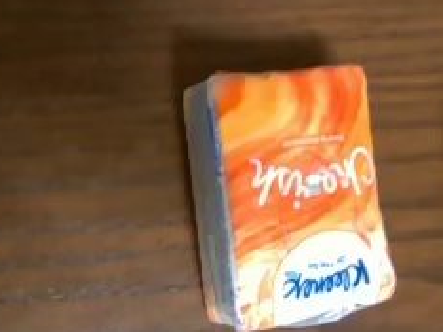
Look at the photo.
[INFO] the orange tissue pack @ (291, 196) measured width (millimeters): 54
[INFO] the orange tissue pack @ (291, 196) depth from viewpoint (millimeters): 170
